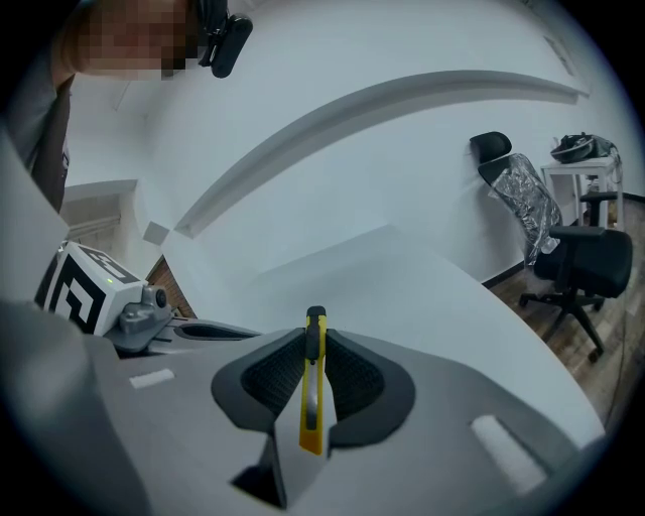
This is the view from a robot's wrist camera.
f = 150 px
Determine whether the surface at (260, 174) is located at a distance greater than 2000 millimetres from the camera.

No.

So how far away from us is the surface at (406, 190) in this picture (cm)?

77

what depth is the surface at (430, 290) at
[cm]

23

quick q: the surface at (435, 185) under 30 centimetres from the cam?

No.

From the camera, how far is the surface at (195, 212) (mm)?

1055

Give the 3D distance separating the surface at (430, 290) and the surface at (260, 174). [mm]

1082

